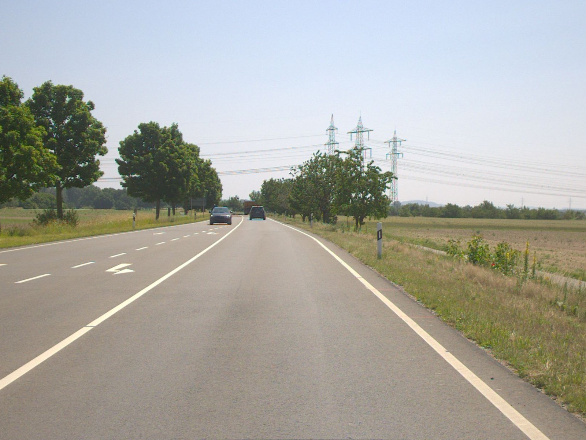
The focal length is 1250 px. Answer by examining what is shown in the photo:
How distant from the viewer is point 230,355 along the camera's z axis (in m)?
12.6

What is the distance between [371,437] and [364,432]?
373 millimetres

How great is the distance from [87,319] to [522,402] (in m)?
8.02

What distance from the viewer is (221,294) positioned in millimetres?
21148

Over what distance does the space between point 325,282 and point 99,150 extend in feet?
158

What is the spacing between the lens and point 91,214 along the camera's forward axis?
73217 millimetres

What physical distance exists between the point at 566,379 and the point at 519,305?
769cm

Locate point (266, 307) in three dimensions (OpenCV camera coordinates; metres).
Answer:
(-0.39, 1.27, 18.38)

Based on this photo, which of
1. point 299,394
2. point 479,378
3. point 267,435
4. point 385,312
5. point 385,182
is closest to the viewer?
point 267,435

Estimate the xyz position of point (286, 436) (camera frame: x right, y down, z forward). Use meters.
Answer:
(-0.04, 1.41, 8.23)

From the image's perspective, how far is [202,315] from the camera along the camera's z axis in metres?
17.2

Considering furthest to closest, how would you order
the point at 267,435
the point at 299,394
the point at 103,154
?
the point at 103,154, the point at 299,394, the point at 267,435

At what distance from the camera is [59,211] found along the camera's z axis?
72.8 meters

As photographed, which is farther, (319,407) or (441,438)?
(319,407)

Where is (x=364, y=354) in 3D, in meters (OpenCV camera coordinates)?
(0.73, 1.35, 12.71)

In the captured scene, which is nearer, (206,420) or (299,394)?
(206,420)

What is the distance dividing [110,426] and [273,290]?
537 inches

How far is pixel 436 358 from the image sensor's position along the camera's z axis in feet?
40.6

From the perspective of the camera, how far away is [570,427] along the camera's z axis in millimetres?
8556

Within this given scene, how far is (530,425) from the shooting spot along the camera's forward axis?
864cm

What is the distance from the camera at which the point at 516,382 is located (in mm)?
10700

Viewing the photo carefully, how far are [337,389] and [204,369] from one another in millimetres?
1671

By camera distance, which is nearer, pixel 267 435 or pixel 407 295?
pixel 267 435
